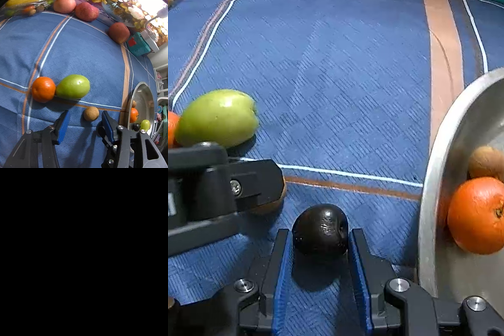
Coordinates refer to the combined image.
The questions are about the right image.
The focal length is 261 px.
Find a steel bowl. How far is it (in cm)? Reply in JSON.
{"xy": [442, 141], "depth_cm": 11.5}
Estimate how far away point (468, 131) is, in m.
0.13
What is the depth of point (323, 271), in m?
0.13
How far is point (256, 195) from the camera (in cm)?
10.6
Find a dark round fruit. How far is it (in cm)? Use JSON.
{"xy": [319, 229], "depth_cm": 11.7}
